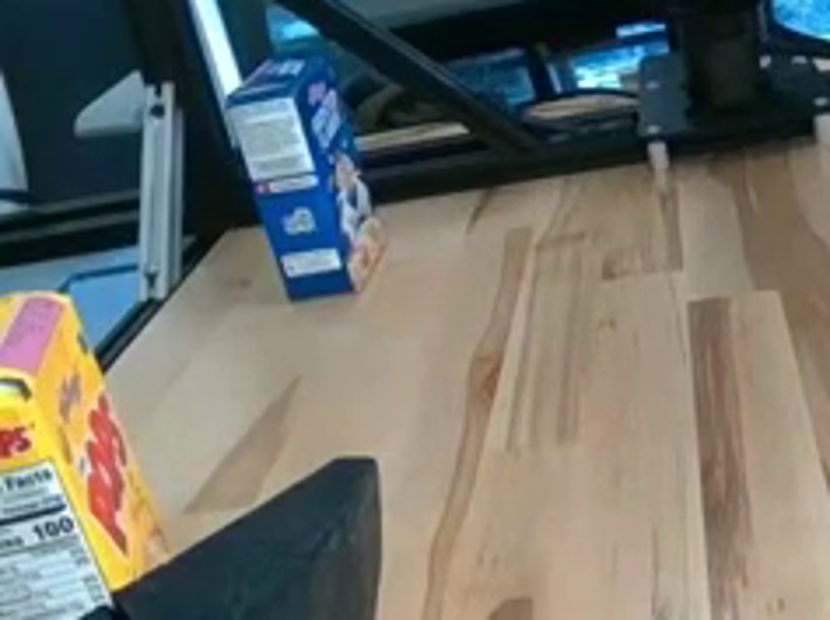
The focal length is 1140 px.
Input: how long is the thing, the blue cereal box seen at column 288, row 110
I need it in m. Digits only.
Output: 0.134
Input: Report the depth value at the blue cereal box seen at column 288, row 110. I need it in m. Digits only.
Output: 0.598
